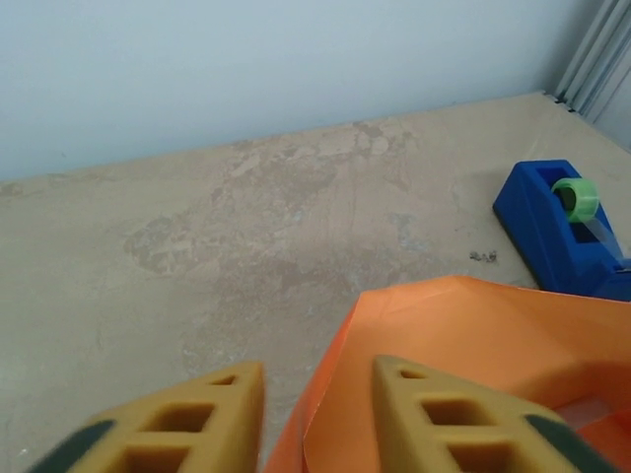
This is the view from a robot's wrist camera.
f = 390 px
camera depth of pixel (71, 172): 45.3 cm
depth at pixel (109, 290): 34.5 cm
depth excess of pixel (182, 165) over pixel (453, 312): 34.3 cm
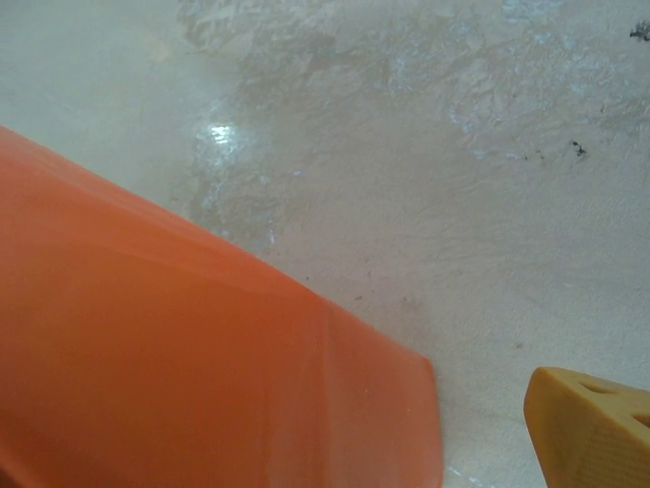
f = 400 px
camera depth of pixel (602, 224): 19.5 cm
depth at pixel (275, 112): 29.0 cm
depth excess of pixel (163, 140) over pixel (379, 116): 7.1 cm
